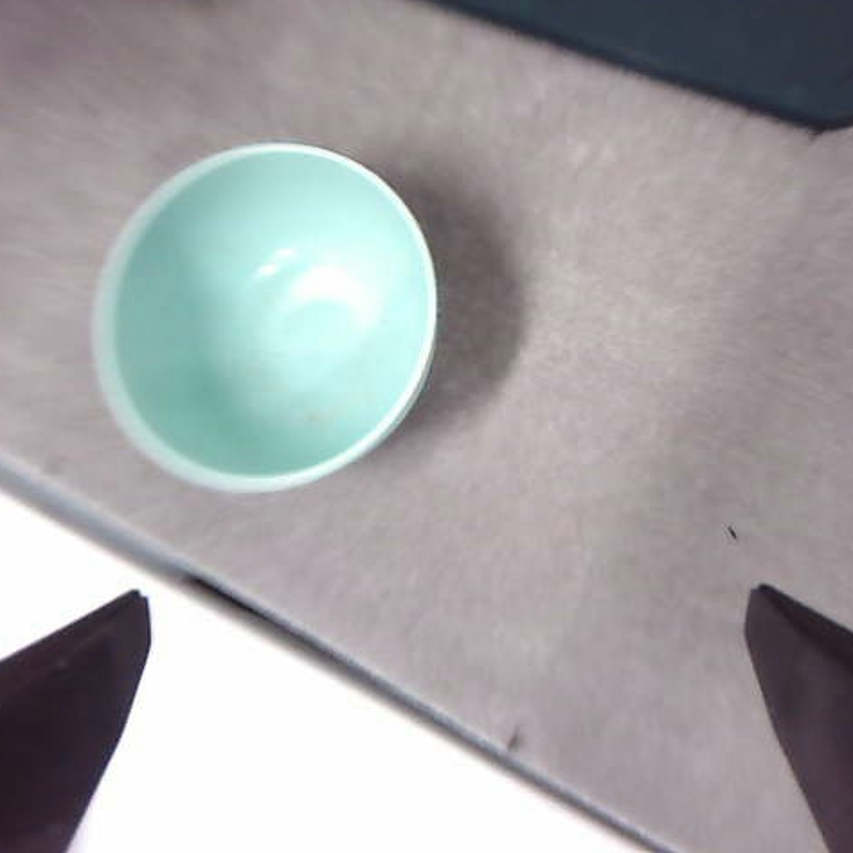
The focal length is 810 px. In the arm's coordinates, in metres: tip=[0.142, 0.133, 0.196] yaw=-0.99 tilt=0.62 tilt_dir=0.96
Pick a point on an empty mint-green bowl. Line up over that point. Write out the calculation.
Empty mint-green bowl: at (270, 314)
Spot straight below the gripper: (572, 600)
Gap right in the picture ~ -0.118 m
Gap up in the picture ~ 0.112 m
Picture right, in the arm's axes = (cos(yaw), sin(yaw)) = (cos(-0.99), sin(-0.99)) = (0.549, -0.836)
Picture up, in the arm's axes = (-sin(yaw), cos(yaw)) = (0.836, 0.549)
Move = gap right * picture right + gap up * picture up = -0.118 * (0.549, -0.836) + 0.112 * (0.836, 0.549) = (0.029, 0.160) m
Goal = tip + move = (0.142, 0.133) + (0.029, 0.160) = (0.171, 0.293) m
Length of the move = sqrt(0.029**2 + 0.160**2) = 0.163 m
Lined up already (within 0.02 m)? 0.163 >= 0.02, so no
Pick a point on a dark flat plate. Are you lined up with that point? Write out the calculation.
Dark flat plate: at (706, 35)
Spot straight below the gripper: (572, 600)
Gap right in the picture ~ 0.055 m
Gap up in the picture ~ 0.210 m
Picture right, in the arm's axes = (cos(yaw), sin(yaw)) = (cos(-0.99), sin(-0.99)) = (0.549, -0.836)
Picture up, in the arm's axes = (-sin(yaw), cos(yaw)) = (0.836, 0.549)
Move = gap right * picture right + gap up * picture up = 0.055 * (0.549, -0.836) + 0.210 * (0.836, 0.549) = (0.206, 0.069) m
Goal = tip + move = (0.142, 0.133) + (0.206, 0.069) = (0.348, 0.202) m
Length of the move = sqrt(0.206**2 + 0.069**2) = 0.217 m
Lined up (within 0.02 m)? 0.217 >= 0.02, so no
